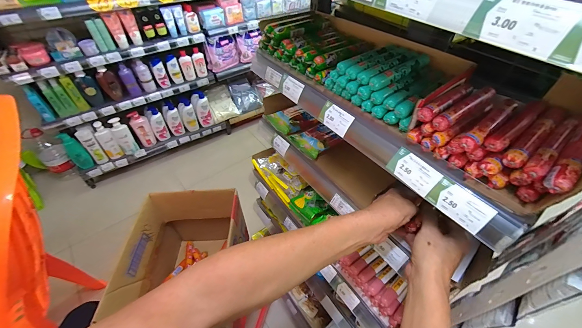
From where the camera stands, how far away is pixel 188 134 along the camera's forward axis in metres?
1.544

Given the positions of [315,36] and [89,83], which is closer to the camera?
[315,36]

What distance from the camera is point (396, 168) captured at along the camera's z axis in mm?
382

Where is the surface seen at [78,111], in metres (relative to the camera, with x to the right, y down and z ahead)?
(-1.001, -0.248, 1.189)

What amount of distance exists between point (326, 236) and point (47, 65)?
51.93 inches

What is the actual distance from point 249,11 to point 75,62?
35.29 inches

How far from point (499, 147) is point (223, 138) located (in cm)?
161.4

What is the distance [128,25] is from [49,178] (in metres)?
0.910

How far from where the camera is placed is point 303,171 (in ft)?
2.481

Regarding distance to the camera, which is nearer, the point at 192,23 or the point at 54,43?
the point at 54,43

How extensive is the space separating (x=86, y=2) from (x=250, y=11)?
30.31 inches

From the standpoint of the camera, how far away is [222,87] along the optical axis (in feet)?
5.548

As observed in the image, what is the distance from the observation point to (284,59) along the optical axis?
54.2cm

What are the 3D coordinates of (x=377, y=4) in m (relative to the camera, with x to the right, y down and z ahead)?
(0.103, -0.190, 0.300)

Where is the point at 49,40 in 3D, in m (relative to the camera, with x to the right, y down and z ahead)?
(-1.042, -0.532, 1.085)

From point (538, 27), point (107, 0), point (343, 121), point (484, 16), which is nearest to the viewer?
point (538, 27)

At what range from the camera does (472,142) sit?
0.308 metres

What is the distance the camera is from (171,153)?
155.4cm

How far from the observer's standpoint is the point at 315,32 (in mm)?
565

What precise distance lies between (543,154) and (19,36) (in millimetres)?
1631

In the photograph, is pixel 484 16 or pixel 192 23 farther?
pixel 192 23

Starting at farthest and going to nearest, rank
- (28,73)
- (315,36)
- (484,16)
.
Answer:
(28,73) → (315,36) → (484,16)

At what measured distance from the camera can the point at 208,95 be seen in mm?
1657
